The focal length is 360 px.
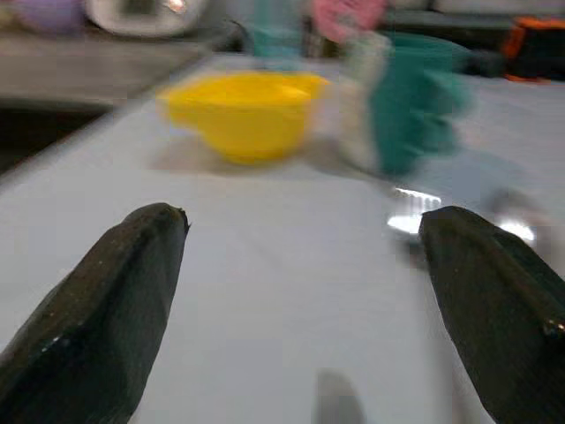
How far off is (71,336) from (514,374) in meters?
0.075

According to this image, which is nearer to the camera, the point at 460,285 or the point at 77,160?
the point at 460,285

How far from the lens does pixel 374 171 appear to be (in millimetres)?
274

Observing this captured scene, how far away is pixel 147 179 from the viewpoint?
260 mm

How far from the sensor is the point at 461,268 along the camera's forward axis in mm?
80

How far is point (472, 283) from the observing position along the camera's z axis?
0.075 m

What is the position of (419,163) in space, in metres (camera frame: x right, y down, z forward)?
(0.109, -0.033, 0.283)

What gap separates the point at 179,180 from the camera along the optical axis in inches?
10.27

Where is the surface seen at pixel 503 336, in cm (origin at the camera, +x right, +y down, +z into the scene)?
(4.1, 2.4, 6.6)

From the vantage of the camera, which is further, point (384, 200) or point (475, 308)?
point (384, 200)

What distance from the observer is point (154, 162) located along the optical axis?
0.286 meters

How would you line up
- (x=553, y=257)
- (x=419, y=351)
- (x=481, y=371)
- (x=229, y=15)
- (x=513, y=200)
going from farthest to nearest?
(x=229, y=15) > (x=513, y=200) > (x=553, y=257) > (x=419, y=351) > (x=481, y=371)

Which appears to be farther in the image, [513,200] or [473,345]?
[513,200]

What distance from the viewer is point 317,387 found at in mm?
128

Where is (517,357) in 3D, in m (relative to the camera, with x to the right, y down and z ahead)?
(0.041, 0.027, 0.062)

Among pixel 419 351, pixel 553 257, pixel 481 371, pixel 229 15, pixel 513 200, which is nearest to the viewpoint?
pixel 481 371

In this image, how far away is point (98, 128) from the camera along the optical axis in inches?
13.58

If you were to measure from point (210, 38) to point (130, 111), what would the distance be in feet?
1.769

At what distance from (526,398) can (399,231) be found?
0.151 meters

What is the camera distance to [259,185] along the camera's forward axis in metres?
0.256

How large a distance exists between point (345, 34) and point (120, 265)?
65.0 centimetres

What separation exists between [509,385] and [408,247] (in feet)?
0.444
